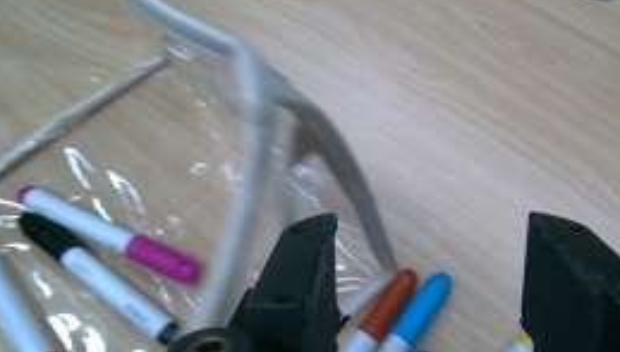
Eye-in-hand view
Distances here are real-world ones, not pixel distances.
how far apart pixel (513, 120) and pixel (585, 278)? 30.4 cm
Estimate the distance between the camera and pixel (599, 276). 7.0 cm
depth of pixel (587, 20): 38.4 cm
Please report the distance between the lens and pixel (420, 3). 41.1 cm
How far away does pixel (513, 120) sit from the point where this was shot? 35.2 cm
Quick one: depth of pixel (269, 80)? 13.4 cm
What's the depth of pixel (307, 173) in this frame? 35.4 cm
